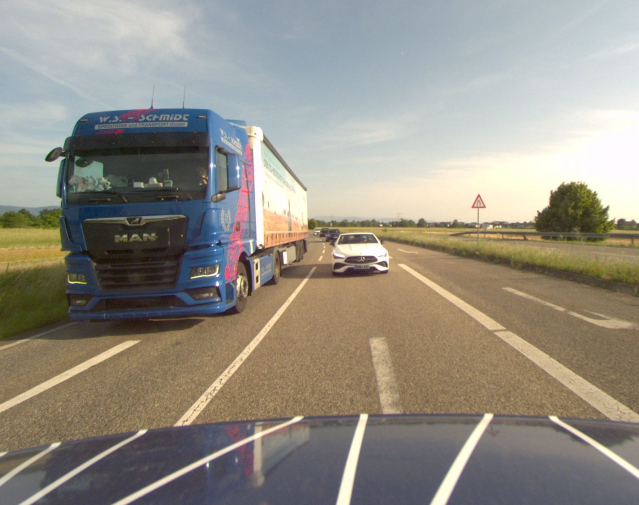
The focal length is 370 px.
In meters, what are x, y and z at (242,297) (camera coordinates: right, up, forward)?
(-1.44, -0.86, 7.44)

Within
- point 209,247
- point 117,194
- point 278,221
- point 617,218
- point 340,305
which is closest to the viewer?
point 209,247

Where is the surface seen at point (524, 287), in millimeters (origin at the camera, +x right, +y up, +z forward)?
(5445, -927, 9203)

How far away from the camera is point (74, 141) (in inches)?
245

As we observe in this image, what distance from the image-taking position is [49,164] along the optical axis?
19.7ft

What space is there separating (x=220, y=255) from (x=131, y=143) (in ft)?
7.23

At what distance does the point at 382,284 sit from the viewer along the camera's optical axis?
35.0ft

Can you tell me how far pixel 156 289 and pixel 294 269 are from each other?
10000 mm

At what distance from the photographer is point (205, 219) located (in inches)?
234

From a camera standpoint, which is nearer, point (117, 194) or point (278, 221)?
point (117, 194)

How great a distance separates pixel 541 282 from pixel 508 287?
124 centimetres

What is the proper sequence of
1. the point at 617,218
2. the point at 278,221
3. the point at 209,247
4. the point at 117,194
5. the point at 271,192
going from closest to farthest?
the point at 209,247 → the point at 117,194 → the point at 271,192 → the point at 278,221 → the point at 617,218

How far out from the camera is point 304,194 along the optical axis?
2090 cm

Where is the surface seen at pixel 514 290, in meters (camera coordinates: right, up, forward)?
(4.88, -0.95, 8.73)

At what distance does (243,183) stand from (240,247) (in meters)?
1.37

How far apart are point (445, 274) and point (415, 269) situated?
72.6 inches

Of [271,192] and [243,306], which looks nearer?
[243,306]

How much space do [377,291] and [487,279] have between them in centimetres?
364

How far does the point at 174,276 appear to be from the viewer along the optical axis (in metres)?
5.96

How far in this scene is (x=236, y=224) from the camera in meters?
7.14

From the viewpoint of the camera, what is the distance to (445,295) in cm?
862

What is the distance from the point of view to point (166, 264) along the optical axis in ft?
19.4

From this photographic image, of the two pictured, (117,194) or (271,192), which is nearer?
(117,194)
